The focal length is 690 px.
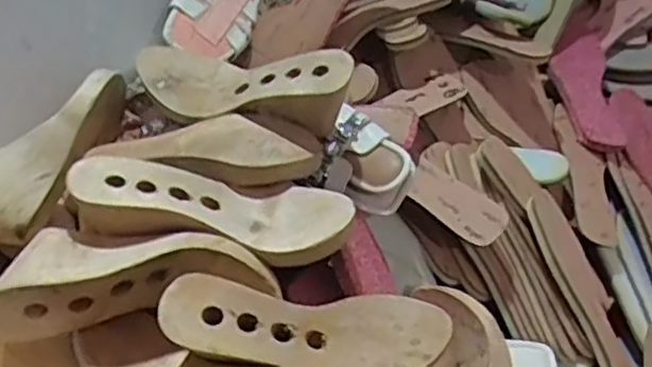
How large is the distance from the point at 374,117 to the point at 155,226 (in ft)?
0.84

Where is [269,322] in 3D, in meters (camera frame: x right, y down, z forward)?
(-0.044, 0.109, 0.536)

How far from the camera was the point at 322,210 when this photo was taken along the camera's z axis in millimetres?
597

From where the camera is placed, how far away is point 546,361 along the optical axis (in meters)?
0.67

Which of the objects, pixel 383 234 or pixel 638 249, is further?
pixel 638 249

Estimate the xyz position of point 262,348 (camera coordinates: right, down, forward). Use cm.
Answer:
(-4.8, 12.6, 52.1)

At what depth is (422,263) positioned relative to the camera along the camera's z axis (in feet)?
2.32

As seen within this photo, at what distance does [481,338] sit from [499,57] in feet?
1.07

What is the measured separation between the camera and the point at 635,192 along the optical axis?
0.85 metres

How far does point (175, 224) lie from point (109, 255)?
0.184 ft

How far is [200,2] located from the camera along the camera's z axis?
0.73 metres

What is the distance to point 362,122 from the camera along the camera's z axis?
0.68m

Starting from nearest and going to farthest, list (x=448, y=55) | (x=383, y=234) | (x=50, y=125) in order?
(x=50, y=125) → (x=383, y=234) → (x=448, y=55)

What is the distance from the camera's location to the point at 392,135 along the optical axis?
688 millimetres

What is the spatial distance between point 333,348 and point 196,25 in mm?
376

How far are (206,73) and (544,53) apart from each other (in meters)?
0.37

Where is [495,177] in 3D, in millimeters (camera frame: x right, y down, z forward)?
(174, -6, 703)

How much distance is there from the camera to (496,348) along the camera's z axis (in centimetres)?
59.0

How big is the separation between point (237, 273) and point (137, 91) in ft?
0.91

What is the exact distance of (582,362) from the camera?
70.2 centimetres

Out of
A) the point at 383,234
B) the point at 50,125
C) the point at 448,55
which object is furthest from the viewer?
the point at 448,55

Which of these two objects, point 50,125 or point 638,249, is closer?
point 50,125

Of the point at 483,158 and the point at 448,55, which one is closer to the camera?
the point at 483,158
